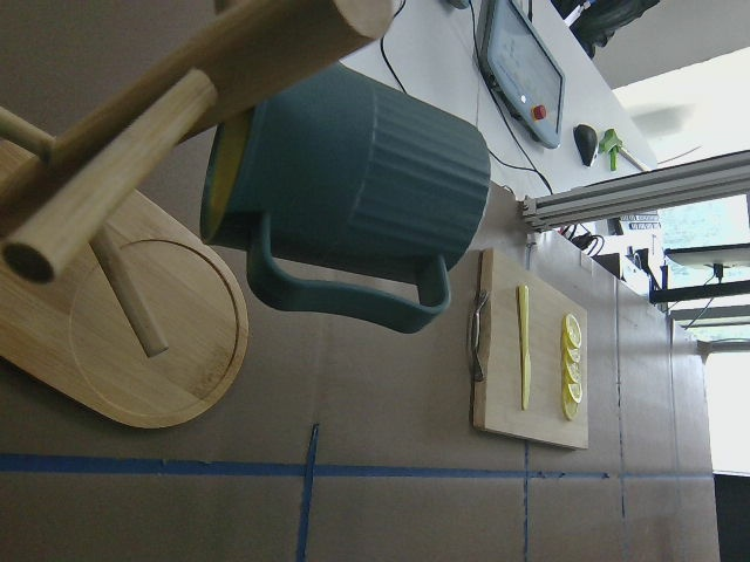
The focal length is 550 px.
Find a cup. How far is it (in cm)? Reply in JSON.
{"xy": [345, 175], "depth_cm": 19.0}
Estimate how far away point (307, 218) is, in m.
0.19
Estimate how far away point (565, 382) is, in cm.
84.4
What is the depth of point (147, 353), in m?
0.23
